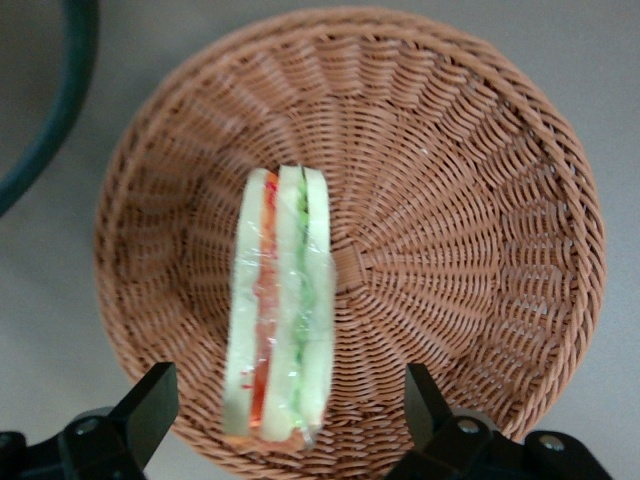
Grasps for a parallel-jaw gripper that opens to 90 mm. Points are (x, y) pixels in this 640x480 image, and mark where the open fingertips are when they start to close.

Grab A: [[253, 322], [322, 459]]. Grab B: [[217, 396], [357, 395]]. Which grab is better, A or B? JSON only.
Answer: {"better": "B", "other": "slips"}

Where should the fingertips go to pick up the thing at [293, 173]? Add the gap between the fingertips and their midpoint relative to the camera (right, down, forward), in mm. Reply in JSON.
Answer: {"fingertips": [[198, 320], [346, 422]], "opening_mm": 88, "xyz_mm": [-24, 62, 189]}

